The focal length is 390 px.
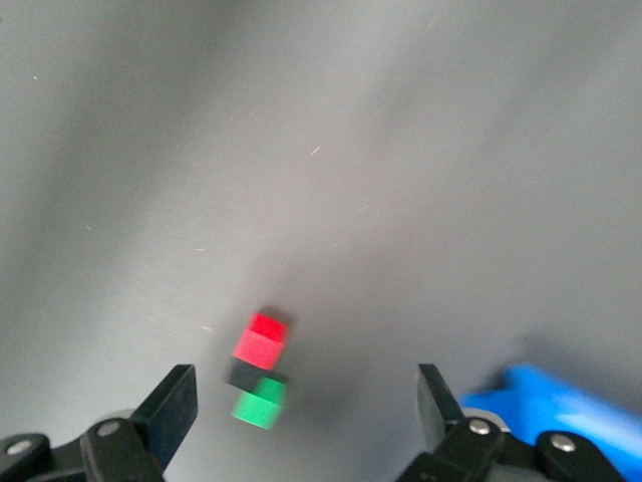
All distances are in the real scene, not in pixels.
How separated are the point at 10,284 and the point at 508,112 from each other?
19.70 inches

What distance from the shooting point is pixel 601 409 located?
380 millimetres

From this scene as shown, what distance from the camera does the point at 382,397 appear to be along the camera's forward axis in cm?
43.4

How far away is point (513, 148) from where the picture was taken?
1.156ft

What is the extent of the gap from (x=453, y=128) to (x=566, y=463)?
1.003 ft

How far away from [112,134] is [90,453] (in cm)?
31.2

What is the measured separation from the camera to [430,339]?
1.352ft

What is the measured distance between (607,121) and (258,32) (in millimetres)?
318

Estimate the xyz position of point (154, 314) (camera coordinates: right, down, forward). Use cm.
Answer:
(-17.3, 7.4, 39.6)

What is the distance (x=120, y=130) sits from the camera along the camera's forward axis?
33.8 cm

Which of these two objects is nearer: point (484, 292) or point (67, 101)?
point (67, 101)

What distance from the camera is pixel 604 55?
0.330 m

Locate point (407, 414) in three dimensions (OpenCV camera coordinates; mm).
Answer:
(96, 196, 440)

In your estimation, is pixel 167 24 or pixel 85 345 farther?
pixel 85 345

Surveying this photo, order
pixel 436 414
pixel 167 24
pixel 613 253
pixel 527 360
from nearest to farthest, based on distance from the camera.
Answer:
pixel 436 414 < pixel 167 24 < pixel 613 253 < pixel 527 360

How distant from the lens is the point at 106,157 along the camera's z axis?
0.345m

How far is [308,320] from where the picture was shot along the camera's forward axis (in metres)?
0.403

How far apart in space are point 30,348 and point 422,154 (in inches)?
17.52

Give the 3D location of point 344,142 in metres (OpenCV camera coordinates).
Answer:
(0.019, -0.090, 0.347)

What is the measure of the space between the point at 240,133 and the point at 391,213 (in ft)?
0.515

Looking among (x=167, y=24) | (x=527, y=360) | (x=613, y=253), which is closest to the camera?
(x=167, y=24)

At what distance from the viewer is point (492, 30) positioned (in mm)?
322

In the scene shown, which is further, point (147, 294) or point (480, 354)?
point (480, 354)
